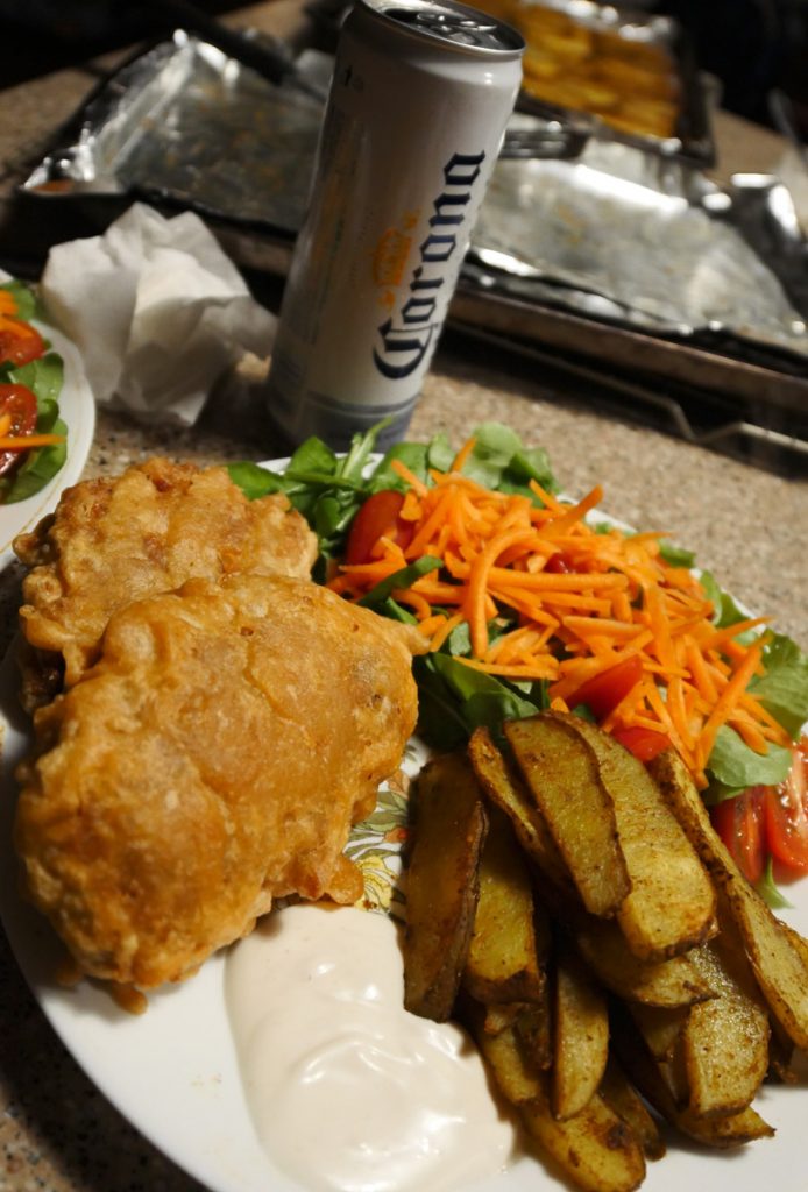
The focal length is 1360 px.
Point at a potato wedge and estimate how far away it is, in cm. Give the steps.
Pixel: (441, 884)
Edge pixels: (430, 1016), (453, 754)
Apparent size = √((453 - 430)² + (1016 - 754)²) = 263 px
Physical size ≈ 7.2 cm
Distance = focal length · physical size / apparent size = 1360 · 7.2 / 263 = 37.2 cm
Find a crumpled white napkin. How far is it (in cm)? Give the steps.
Pixel: (153, 311)
Edge pixels: (57, 245), (229, 366)
Apparent size = √((229 - 57)² + (366 - 245)²) = 210 px
Physical size ≈ 8.3 cm
Distance = focal length · physical size / apparent size = 1360 · 8.3 / 210 = 53.8 cm
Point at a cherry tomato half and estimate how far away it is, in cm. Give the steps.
Pixel: (744, 830)
Edge pixels: (738, 795), (752, 882)
Apparent size = √((752 - 738)² + (882 - 795)²) = 88 px
Physical size ≈ 2.8 cm
Distance = focal length · physical size / apparent size = 1360 · 2.8 / 88 = 43.3 cm
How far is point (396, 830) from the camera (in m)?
0.401
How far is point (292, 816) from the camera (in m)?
0.351
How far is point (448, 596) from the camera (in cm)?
44.7
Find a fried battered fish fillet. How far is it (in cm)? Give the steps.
Pixel: (211, 772)
Edge pixels: (61, 936), (358, 610)
Apparent size = √((358 - 61)² + (936 - 610)²) = 441 px
Physical size ≈ 11.0 cm
Distance = focal length · physical size / apparent size = 1360 · 11.0 / 441 = 33.9 cm
